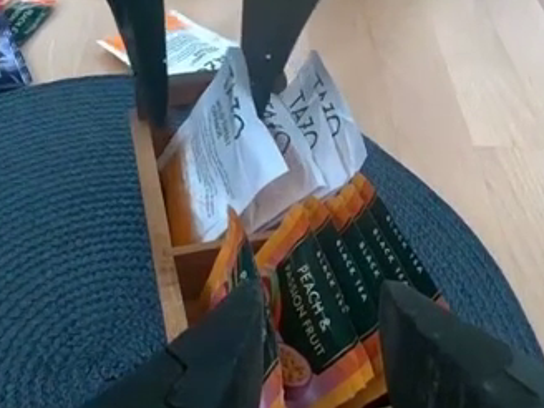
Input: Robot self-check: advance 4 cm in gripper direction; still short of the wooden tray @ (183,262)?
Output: Yes
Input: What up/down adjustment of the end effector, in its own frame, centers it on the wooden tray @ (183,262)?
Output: 3.0 cm down
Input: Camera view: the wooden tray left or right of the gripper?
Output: left
